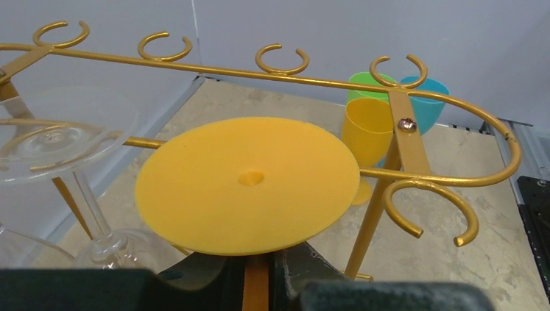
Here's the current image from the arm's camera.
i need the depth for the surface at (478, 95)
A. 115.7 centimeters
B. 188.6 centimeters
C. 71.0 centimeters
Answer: C.
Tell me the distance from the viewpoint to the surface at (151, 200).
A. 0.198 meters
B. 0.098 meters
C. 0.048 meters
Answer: B.
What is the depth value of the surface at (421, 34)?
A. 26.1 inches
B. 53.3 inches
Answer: A.
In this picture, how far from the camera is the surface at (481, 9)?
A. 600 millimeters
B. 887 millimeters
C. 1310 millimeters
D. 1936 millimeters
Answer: A.
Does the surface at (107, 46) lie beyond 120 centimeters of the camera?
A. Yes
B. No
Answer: B.
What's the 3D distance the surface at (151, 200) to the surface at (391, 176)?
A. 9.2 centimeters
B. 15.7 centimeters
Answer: A.
